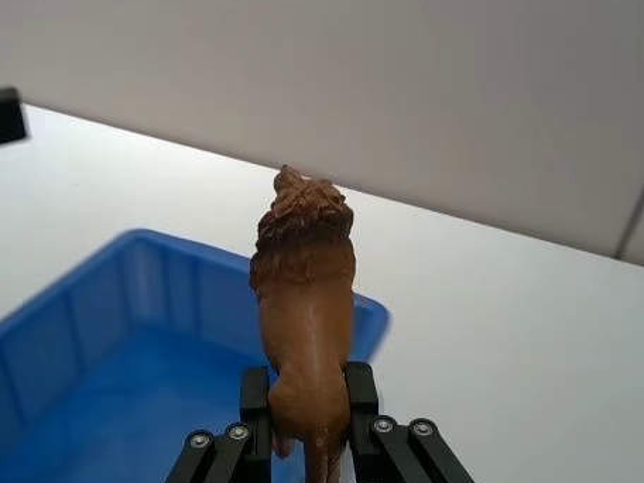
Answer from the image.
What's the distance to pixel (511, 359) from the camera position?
From where the picture was taken, pixel (511, 359) is about 39.4 centimeters away.
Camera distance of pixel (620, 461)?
In this image, the depth of pixel (620, 461) is roughly 33.1 centimeters.
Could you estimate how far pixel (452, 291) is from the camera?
In camera coordinates, pixel (452, 291) has a depth of 45.1 centimeters.
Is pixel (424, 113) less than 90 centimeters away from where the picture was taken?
Yes.
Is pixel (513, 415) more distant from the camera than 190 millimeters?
Yes.
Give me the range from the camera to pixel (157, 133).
From the lens, pixel (157, 133) is about 65.0 centimeters away.
